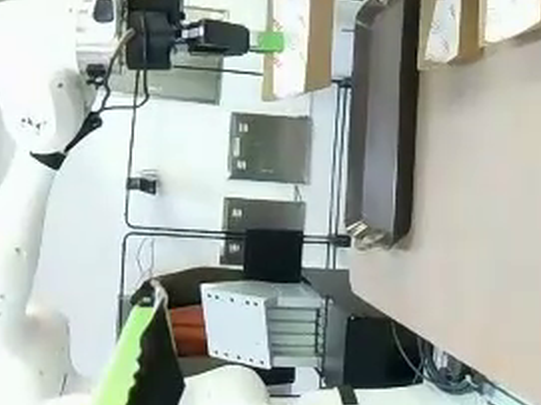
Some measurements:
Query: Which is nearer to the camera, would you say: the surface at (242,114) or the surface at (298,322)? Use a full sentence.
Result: Depth-wise, of the surface at (242,114) and the surface at (298,322), the nearer is the surface at (298,322).
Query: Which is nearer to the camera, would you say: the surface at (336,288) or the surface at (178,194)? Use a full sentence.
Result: Depth-wise, of the surface at (336,288) and the surface at (178,194), the nearer is the surface at (336,288).
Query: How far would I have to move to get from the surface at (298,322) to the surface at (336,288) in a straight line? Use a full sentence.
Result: Measured in 3D, the distance from the surface at (298,322) to the surface at (336,288) is 0.16 m.
